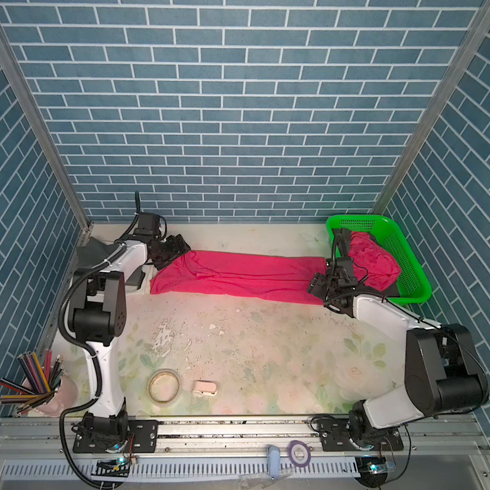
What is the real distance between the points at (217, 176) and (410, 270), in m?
0.73
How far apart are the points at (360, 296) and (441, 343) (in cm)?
16.9
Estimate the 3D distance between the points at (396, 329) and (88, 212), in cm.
114.3
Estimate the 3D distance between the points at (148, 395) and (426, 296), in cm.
86.6
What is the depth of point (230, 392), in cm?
82.3
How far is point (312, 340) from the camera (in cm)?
92.4
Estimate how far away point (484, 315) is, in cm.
74.8
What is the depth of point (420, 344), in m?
0.46
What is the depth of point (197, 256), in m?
1.12
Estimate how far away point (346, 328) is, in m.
0.95
